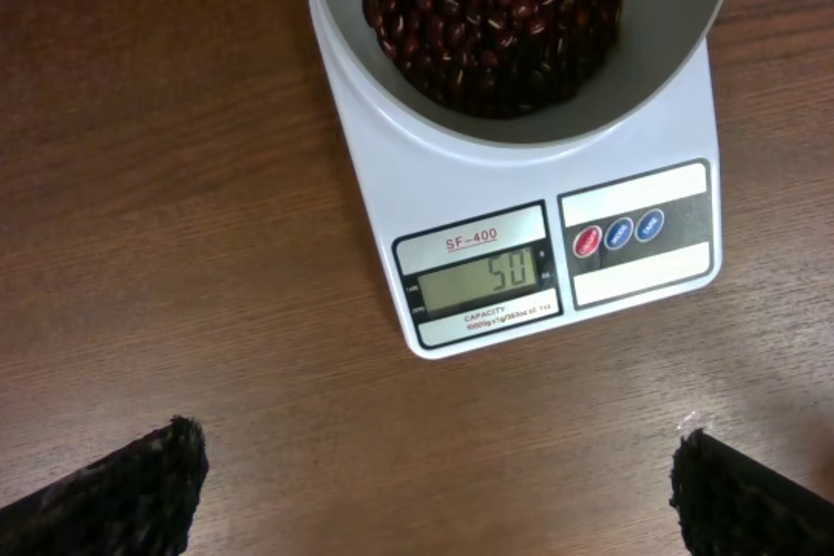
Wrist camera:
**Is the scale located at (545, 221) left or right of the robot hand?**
right

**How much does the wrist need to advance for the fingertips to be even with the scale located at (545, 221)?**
approx. 13.7 centimetres

